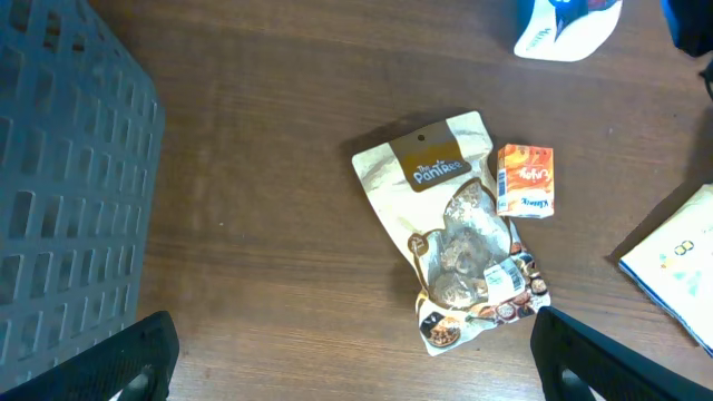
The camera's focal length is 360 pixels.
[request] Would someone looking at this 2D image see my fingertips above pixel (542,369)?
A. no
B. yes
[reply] B.
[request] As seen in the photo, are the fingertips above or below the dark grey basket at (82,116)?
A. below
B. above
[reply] A.
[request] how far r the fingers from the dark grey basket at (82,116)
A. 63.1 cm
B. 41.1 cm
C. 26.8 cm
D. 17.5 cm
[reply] C.
